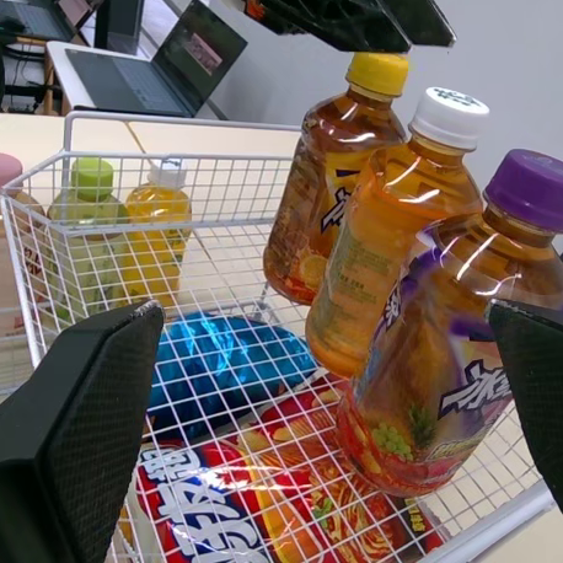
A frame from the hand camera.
**If a gripper meant to grasp the leftmost of the white cap near (x=450, y=117) or the laptop in the image slipped onto the other one, which did it end up grasping?
a. the laptop b. the white cap**
b. the white cap

**Which is horizontally closer to the left edge of the image, the laptop or the white cap near (x=450, y=117)?
a. the white cap b. the laptop**
b. the laptop

